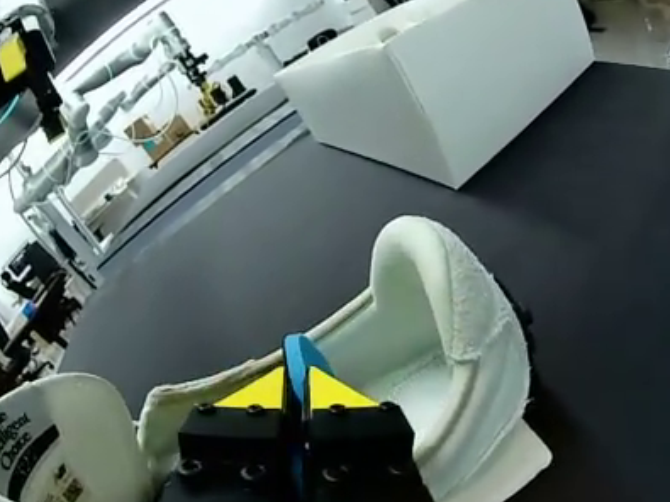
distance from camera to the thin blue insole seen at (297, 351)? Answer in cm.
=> 11.8 cm.
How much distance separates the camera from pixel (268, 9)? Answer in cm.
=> 368.1 cm.
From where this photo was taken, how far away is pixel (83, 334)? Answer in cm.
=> 58.1 cm.
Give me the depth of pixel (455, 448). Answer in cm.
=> 8.2 cm.
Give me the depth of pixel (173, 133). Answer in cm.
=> 382.8 cm.
